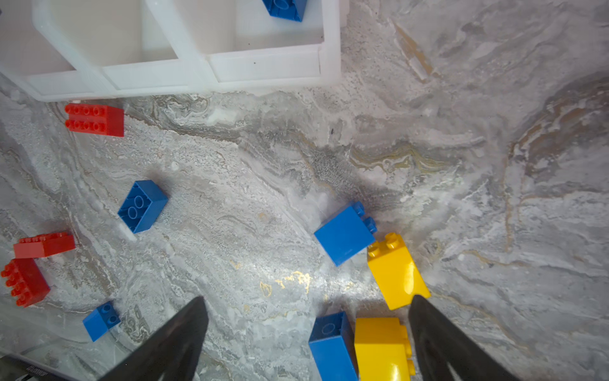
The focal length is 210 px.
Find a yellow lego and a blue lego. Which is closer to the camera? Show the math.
Yellow lego: at (392, 265), depth ≈ 16.2 cm
Blue lego: at (144, 203), depth ≈ 23.6 cm
Depths: 16.2 < 23.6
Closer to the camera: yellow lego
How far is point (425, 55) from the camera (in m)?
0.172
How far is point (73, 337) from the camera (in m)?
0.322
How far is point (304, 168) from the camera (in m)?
0.206
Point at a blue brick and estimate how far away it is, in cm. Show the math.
Pixel: (102, 319)
Endpoints: (93, 310), (108, 330)
Size in pixels = √((108 − 93)² + (330 − 310)²) = 25 px
Physical size ≈ 3.1 cm
Depth = focal length × physical size ÷ size in pixels = 210 × 3.1 ÷ 25 = 26.0 cm
